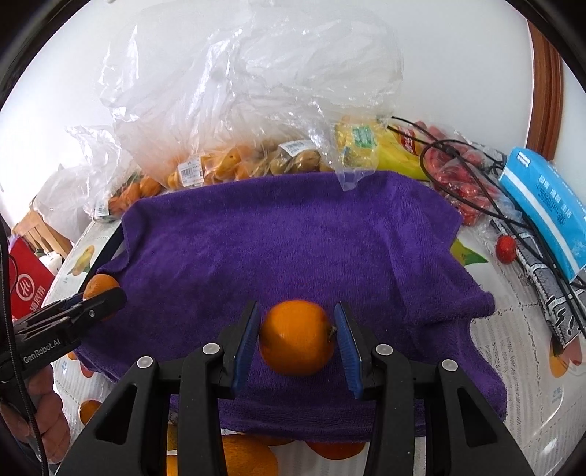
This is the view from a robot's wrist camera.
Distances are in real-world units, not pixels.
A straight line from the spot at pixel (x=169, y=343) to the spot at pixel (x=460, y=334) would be 19.7 cm long.
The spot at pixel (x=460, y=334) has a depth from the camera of 9.2 cm.
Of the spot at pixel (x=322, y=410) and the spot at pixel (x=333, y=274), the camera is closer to the spot at pixel (x=322, y=410).
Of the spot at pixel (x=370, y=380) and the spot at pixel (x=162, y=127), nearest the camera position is the spot at pixel (x=370, y=380).
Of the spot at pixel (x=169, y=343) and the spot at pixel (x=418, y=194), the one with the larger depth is the spot at pixel (x=418, y=194).
